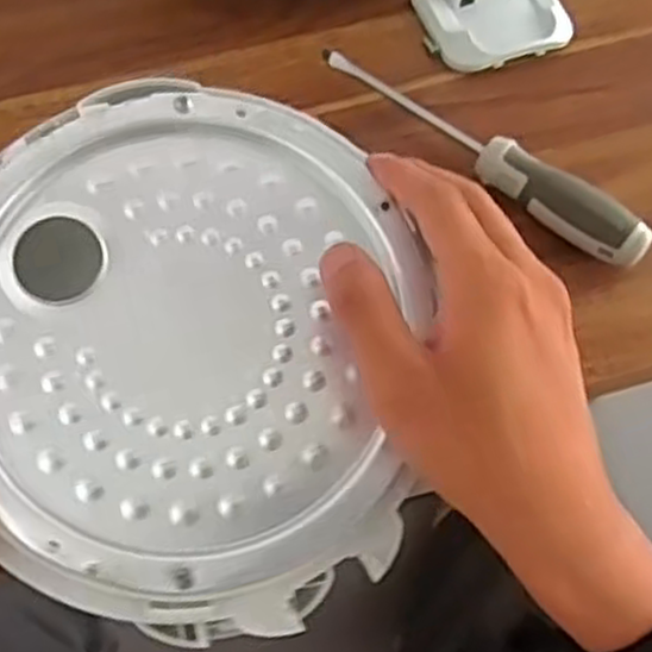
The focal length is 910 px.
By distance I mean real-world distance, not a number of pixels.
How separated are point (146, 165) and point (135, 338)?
68mm

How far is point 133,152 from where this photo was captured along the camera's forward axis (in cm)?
35.1

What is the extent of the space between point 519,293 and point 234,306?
0.10 metres

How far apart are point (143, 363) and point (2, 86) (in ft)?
0.70

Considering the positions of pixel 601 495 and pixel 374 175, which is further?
pixel 374 175

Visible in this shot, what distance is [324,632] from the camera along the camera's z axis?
3.890 ft

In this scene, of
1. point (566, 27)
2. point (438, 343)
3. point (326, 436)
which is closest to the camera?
point (438, 343)

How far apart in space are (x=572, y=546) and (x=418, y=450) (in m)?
0.06

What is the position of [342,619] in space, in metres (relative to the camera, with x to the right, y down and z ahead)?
(0.020, 0.379, 1.193)

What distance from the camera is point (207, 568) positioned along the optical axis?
1.024ft

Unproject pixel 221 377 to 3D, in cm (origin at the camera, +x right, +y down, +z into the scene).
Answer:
(-3.8, 1.9, 33.4)

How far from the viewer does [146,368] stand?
0.33 metres

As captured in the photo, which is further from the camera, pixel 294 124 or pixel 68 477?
pixel 294 124

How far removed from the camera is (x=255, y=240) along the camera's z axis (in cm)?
34.8

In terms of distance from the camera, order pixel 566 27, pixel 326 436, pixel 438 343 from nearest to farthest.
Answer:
1. pixel 438 343
2. pixel 326 436
3. pixel 566 27

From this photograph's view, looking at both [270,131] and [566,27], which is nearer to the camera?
[270,131]

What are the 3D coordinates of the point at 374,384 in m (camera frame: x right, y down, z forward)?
(0.016, 0.019, 0.302)

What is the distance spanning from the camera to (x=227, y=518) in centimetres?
32.2

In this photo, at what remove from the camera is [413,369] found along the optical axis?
297 millimetres

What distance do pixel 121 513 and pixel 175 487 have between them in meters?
0.02

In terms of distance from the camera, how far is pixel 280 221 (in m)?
0.35

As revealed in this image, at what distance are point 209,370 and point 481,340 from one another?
0.330 feet

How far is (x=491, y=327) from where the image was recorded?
29.7 cm
